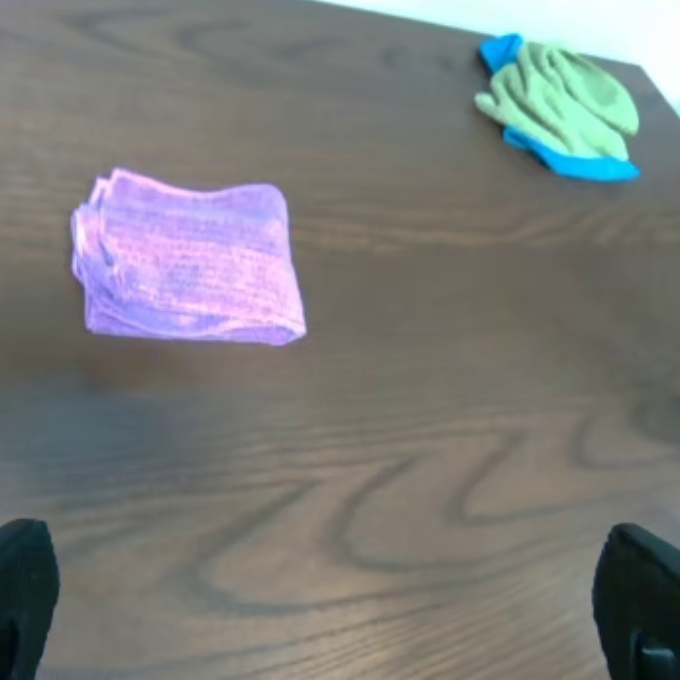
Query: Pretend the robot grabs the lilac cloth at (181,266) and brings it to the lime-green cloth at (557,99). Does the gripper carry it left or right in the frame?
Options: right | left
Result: right
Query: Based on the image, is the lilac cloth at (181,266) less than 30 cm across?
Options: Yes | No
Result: Yes
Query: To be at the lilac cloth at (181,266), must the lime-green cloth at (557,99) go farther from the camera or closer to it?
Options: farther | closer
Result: closer
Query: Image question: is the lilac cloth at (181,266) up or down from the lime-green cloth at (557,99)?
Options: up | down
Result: down
